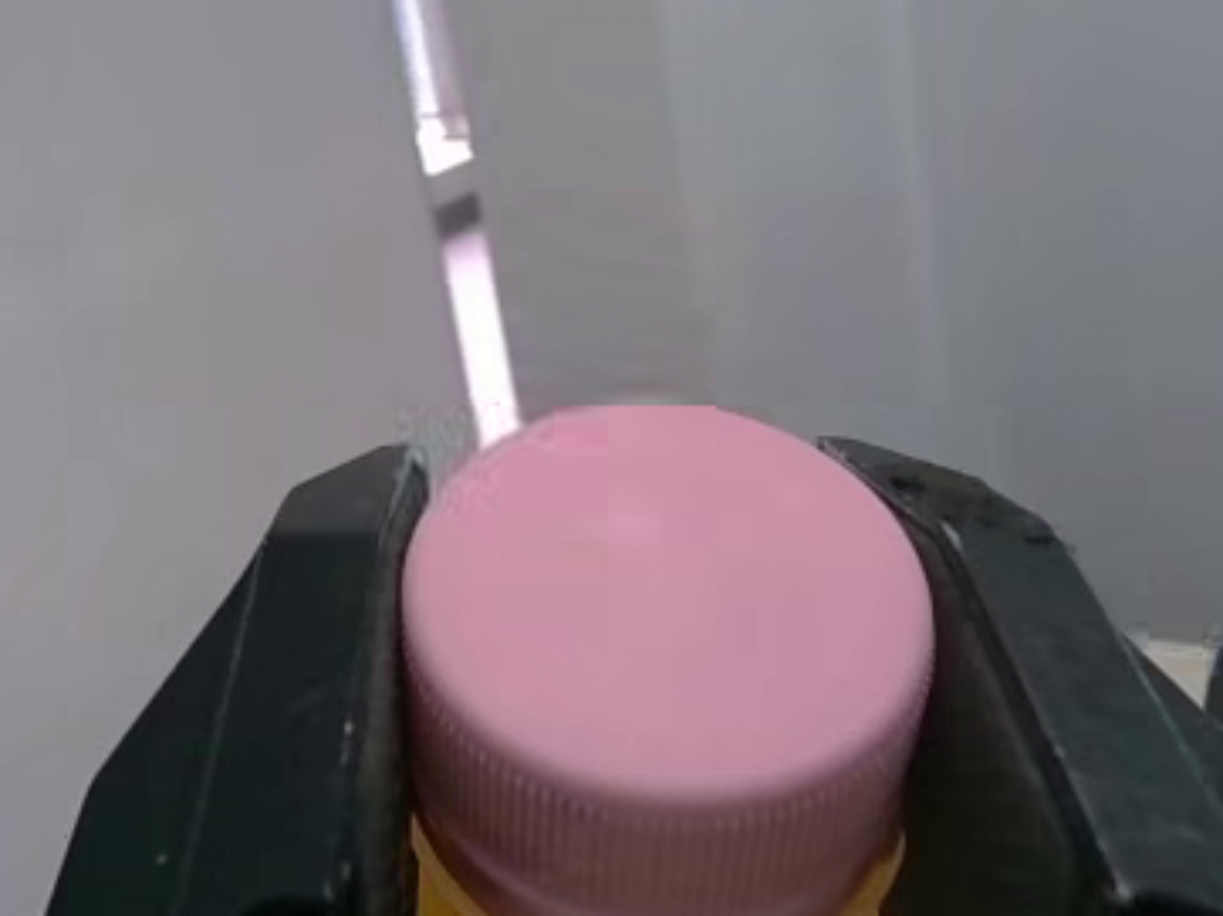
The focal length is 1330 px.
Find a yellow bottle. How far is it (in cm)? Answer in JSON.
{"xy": [670, 640], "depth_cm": 7.2}
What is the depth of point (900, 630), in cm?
7.3
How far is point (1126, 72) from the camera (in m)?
0.842
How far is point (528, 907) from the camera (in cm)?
7.4
